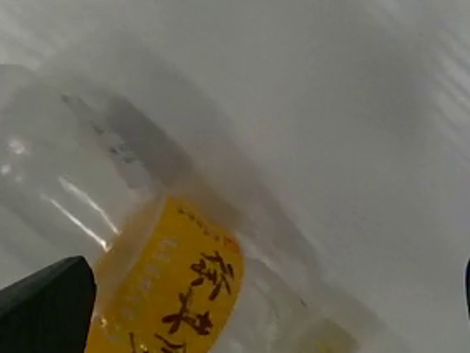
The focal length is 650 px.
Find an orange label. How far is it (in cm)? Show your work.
Position in the image: (160, 315)
Edges: (100, 265), (214, 341)
Apparent size = sqrt((214 - 100)**2 + (341 - 265)**2) = 137 px
Real size ~ 3.5 cm
Distance from the camera = focal length * real size / apparent size = 650 * 3.5 / 137 = 16.6 cm
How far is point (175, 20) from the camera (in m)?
0.193
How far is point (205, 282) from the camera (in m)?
0.170
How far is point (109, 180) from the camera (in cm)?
17.3
